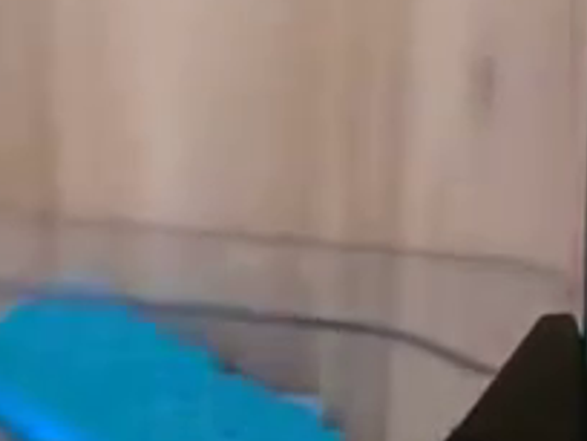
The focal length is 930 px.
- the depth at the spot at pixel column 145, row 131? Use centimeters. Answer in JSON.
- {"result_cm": 31.1}
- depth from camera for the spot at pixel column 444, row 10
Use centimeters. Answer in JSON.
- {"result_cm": 27.3}
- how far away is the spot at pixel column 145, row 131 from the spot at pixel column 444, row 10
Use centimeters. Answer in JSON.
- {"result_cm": 10.2}
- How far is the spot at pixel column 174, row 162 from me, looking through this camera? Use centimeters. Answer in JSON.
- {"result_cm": 31.1}
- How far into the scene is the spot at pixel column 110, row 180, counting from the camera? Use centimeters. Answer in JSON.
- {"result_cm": 31.9}
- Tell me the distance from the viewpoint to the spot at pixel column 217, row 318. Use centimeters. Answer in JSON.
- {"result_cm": 31.9}
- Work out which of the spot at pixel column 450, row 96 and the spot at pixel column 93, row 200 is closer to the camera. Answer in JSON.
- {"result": "spot at pixel column 450, row 96"}
